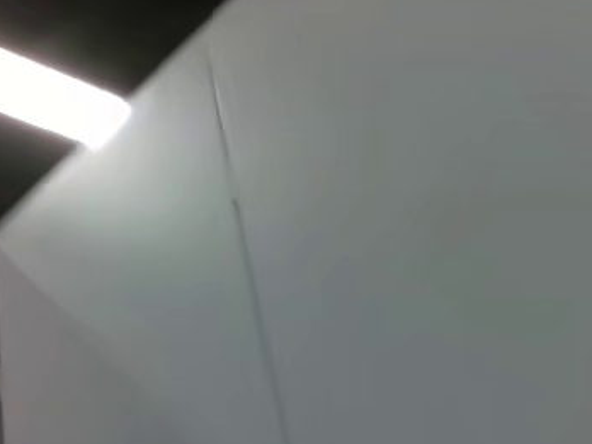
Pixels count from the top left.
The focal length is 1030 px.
Of the point at (206, 104) and the point at (587, 347), the one farther from the camera is the point at (206, 104).
Measured from the camera, the closer of the point at (419, 261) and the point at (118, 373) is the point at (419, 261).
Judging by eye, the point at (364, 65) is 90cm from the camera.
From the viewpoint of this photo, the point at (77, 337) is 110cm away.
Measured point to point, the point at (118, 373) and the point at (281, 77) are 33cm apart.
